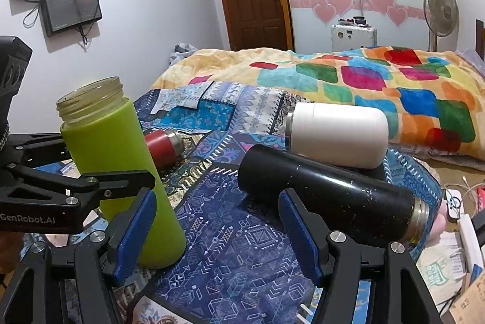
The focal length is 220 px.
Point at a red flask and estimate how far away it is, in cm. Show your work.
Position in the image: (163, 144)
Edges: (159, 129), (174, 164)
Span in pixels = sqrt((174 - 159)**2 + (164 - 129)**2) = 38 px
Physical span ~ 5.9 cm
Depth = focal length * physical span / span in pixels = 220 * 5.9 / 38 = 34.2 cm
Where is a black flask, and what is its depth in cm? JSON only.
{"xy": [326, 187], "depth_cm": 18.0}
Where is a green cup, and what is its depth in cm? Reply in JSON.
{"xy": [115, 145], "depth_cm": 13.5}
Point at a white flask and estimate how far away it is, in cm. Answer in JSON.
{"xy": [338, 129], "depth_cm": 24.2}
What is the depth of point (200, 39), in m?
2.35
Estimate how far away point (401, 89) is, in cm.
52.0
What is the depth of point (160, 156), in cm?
32.9
